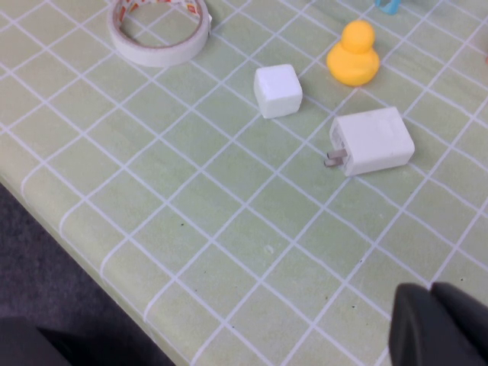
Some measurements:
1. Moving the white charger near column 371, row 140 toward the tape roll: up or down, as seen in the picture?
Up.
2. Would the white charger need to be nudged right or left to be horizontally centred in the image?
Left.
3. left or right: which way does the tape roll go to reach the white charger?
Right.
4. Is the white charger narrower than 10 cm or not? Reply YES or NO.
YES.
